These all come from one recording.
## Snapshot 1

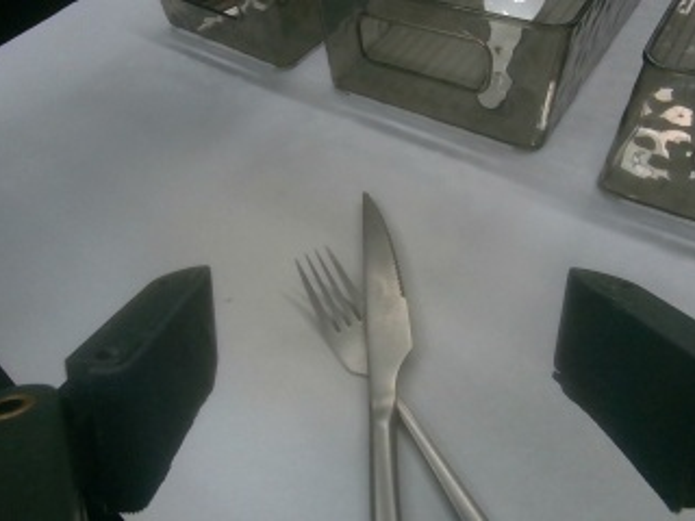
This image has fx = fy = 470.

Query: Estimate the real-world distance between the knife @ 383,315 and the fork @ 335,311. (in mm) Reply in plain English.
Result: Best guess: 27mm.
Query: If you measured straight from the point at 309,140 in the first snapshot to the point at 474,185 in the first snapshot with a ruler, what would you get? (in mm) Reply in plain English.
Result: Somewhere around 110mm.
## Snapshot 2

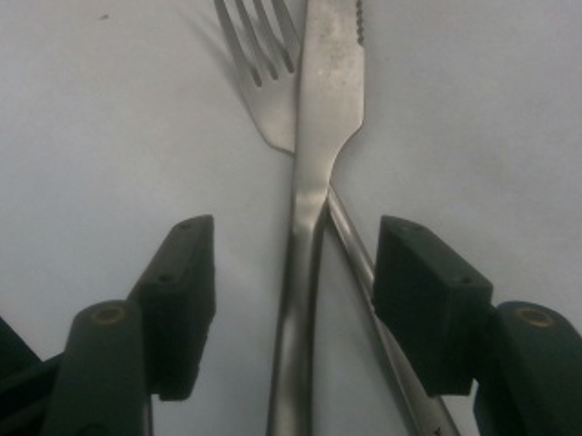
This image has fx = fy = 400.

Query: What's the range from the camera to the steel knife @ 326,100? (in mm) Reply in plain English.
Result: Maybe 126mm.
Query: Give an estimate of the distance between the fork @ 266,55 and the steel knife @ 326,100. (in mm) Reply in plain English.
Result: Approximately 29mm.
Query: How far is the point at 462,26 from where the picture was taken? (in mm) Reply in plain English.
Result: Depth: 138mm.
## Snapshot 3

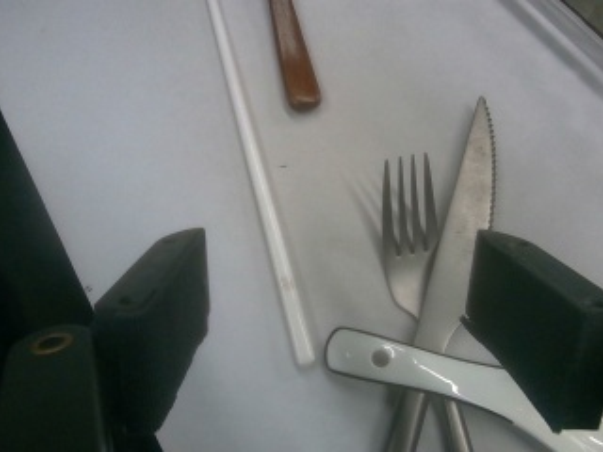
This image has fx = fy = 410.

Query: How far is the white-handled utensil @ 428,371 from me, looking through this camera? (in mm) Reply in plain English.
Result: Maybe 144mm.
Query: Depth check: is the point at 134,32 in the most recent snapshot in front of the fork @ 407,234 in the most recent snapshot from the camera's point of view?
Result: Nope.
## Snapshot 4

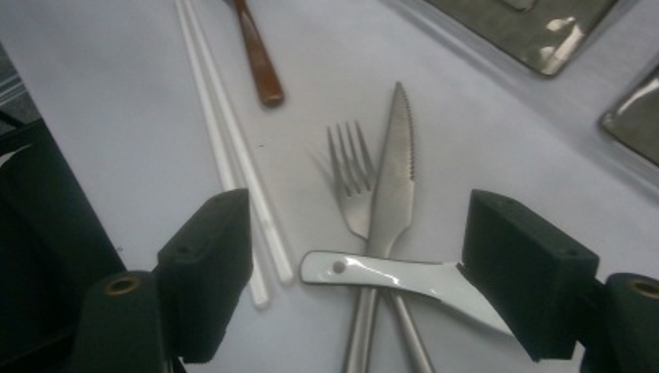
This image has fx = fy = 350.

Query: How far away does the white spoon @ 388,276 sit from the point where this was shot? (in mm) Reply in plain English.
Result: It's 165mm away.
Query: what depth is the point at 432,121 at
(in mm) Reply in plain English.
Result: Around 219mm.
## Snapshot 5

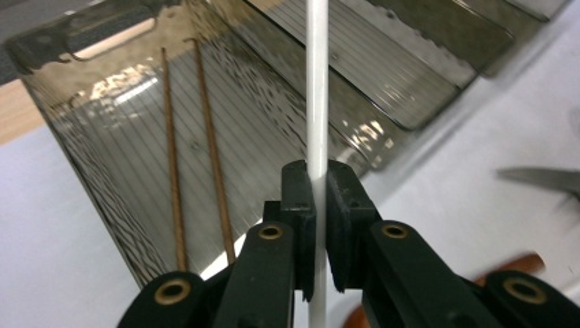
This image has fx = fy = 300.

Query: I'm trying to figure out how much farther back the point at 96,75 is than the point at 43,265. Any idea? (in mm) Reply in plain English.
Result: 72mm farther.
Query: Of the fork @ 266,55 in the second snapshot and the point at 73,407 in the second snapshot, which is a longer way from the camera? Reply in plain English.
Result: That would be the fork @ 266,55 in the second snapshot.
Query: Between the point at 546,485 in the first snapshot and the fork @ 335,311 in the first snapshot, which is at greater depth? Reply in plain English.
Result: I think the fork @ 335,311 in the first snapshot.
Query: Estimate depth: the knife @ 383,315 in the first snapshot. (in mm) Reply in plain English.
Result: Roughly 218mm from the viewpoint.
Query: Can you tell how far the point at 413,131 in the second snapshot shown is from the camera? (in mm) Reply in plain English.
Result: Maybe 134mm.
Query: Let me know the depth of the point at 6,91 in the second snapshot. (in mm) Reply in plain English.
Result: It's about 134mm away.
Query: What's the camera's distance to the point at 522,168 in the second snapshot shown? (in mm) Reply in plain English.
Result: Its depth is about 134mm.
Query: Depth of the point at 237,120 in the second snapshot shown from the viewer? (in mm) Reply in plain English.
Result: 134mm or so.
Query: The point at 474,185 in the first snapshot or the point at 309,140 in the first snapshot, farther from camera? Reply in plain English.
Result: That would be the point at 309,140 in the first snapshot.
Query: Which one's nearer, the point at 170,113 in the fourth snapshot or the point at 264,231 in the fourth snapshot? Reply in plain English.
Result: The closer one is the point at 264,231 in the fourth snapshot.
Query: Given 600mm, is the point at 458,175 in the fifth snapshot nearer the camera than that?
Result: Yep.
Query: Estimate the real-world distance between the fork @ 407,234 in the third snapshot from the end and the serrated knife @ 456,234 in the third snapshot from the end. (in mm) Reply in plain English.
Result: Around 19mm, point to point.
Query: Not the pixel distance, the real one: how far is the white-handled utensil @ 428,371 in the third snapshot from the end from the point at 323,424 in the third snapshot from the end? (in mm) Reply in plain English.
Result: The distance is about 44mm.
